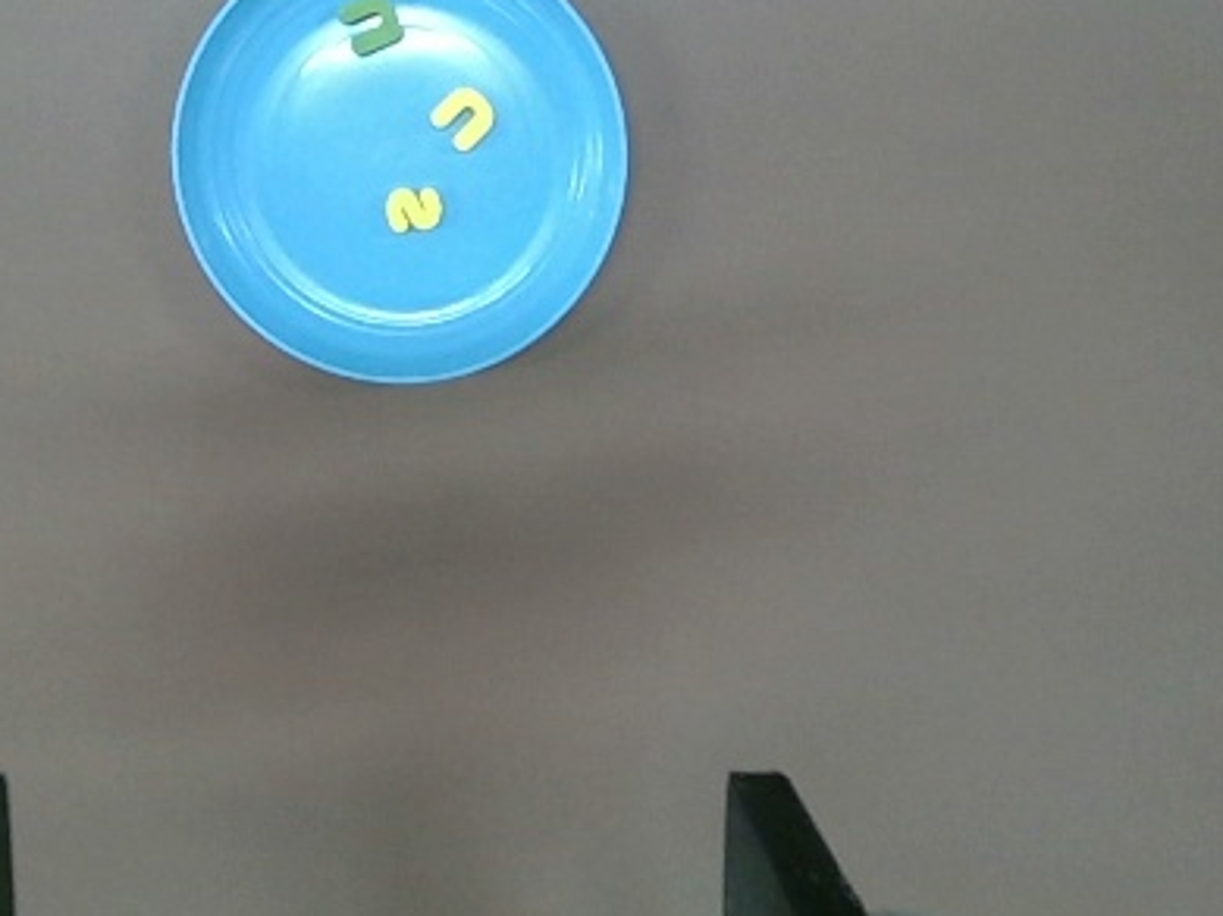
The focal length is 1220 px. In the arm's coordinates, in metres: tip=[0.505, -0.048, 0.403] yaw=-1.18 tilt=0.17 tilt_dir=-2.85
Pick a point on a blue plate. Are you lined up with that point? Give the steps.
Blue plate: at (399, 239)
Where the gripper would land: (438, 256)
Error right in the image ≈ -0.016 m
Error up in the image ≈ 0.008 m
Image right, in the arm's axes = (cos(yaw), sin(yaw)) = (cos(-1.18), sin(-1.18)) = (0.381, -0.925)
Image up, in the arm's axes = (-sin(yaw), cos(yaw)) = (0.925, 0.381)
Move = error right · image right + error up · image up = -0.016 · (0.381, -0.925) + 0.008 · (0.925, 0.381) = (0.001, 0.018) m
Target = tip + move = (0.505, -0.048) + (0.001, 0.018) = (0.506, -0.030) m
Distance to move = √(0.001² + 0.018²) = 0.018 m
Lined up (within 0.02 m)? 0.018 < 0.02, so yes
